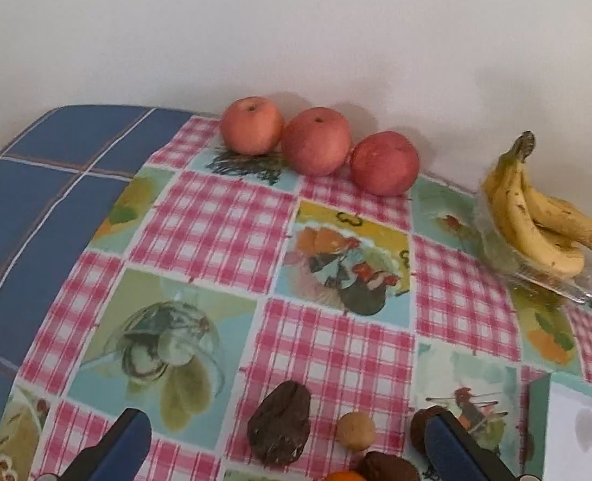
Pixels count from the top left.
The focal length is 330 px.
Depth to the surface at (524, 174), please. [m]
0.291 m

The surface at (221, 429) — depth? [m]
0.182 m

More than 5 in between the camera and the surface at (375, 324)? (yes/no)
Yes

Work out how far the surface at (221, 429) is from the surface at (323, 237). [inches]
7.2 in

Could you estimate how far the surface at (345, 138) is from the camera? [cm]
34.2 cm

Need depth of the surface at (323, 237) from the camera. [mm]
300 mm

